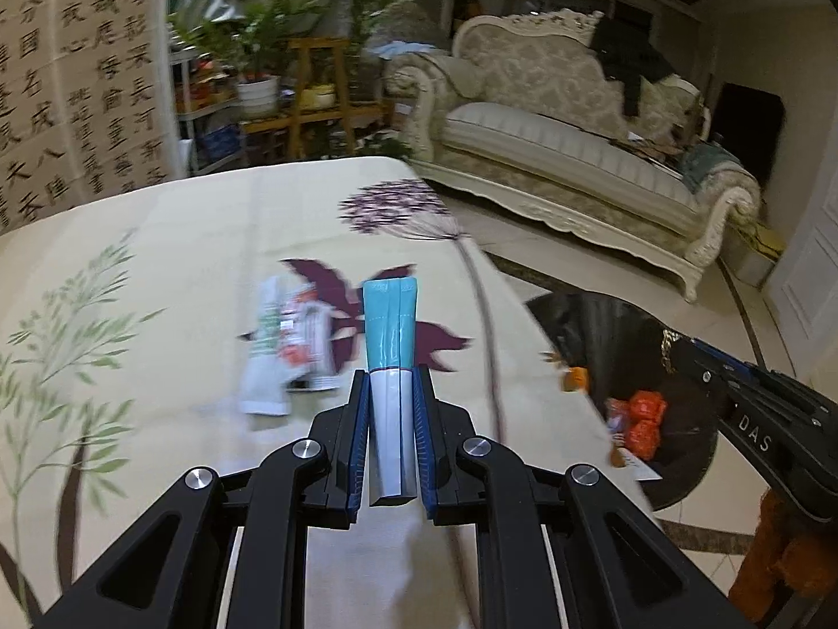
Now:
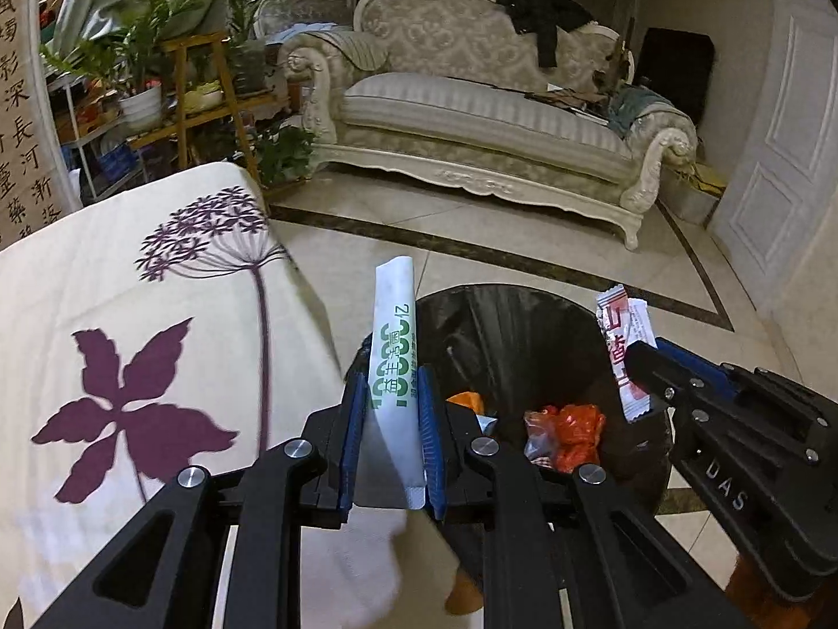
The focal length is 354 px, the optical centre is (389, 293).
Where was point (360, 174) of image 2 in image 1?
[449, 195]
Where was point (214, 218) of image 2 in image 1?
[405, 199]
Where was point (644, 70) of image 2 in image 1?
[718, 126]
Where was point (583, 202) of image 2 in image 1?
[652, 250]
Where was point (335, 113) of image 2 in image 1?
[434, 134]
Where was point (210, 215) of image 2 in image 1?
[400, 196]
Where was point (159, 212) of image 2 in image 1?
[345, 185]
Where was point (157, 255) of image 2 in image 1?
[361, 216]
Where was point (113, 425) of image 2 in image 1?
[348, 329]
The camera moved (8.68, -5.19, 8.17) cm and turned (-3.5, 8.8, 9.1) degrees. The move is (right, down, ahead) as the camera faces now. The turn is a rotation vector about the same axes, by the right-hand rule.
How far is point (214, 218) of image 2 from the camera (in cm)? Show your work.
In image 1: (405, 199)
Lens distortion: too large to triangulate
Estimated depth ≈ 25.5 cm
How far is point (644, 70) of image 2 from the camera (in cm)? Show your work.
In image 1: (718, 126)
Lens distortion: too large to triangulate
Estimated depth ≈ 228.8 cm
